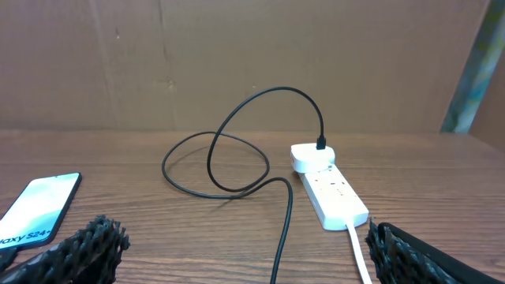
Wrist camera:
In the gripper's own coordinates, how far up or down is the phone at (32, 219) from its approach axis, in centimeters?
It's 16.7 cm down in the gripper's frame.
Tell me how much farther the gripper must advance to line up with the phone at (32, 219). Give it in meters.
Something like 0.193 m.
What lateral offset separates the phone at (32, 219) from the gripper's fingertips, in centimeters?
29.4 cm left, more or less.
